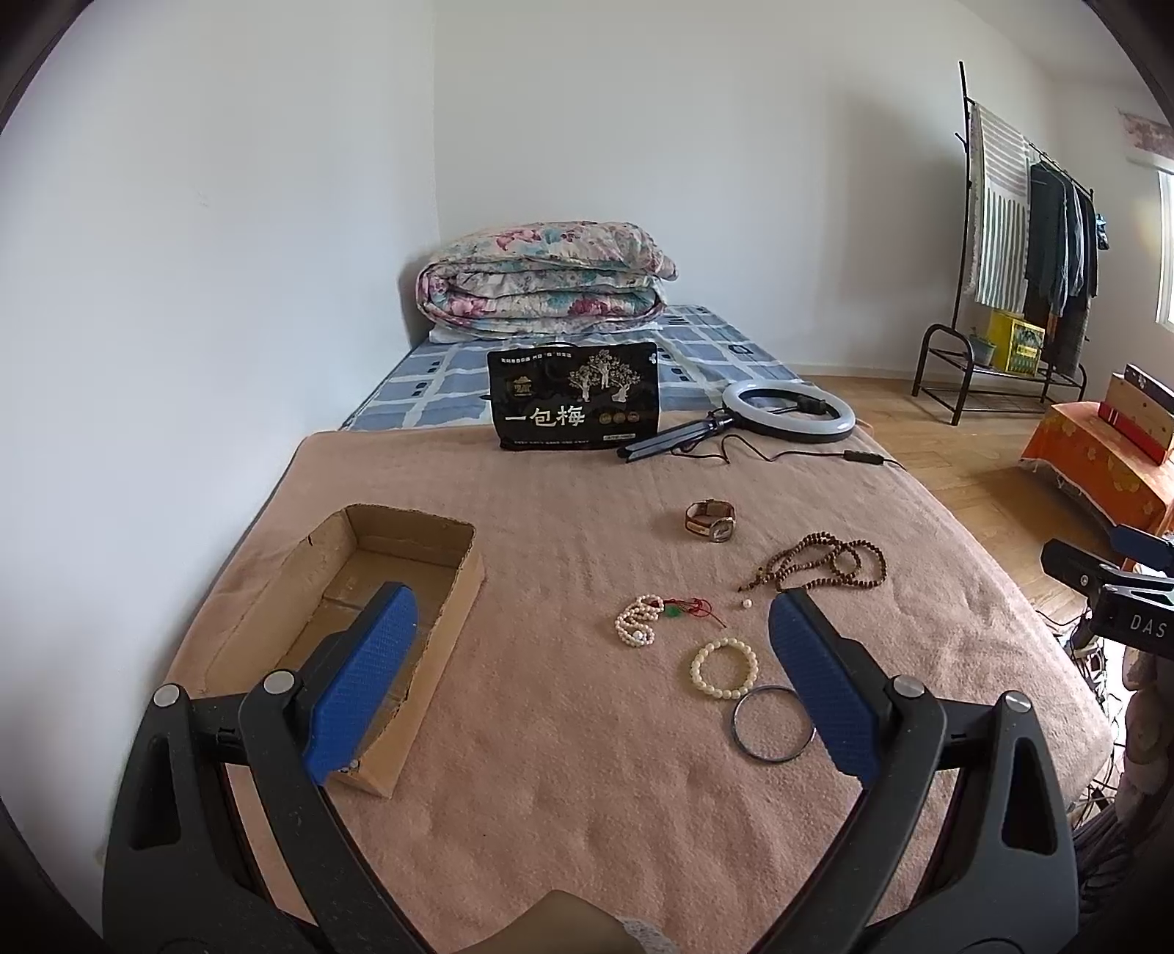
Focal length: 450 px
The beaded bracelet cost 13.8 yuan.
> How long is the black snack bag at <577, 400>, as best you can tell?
23.9 cm.
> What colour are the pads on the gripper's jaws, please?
The pads on the gripper's jaws are blue.
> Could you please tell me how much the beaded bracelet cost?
13.8 yuan
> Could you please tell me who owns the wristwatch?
I'm sorry, but I can't tell who owns the wristwatch from the photo.
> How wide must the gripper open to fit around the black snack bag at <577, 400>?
15.0 cm.
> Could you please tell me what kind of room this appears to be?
A bedroom
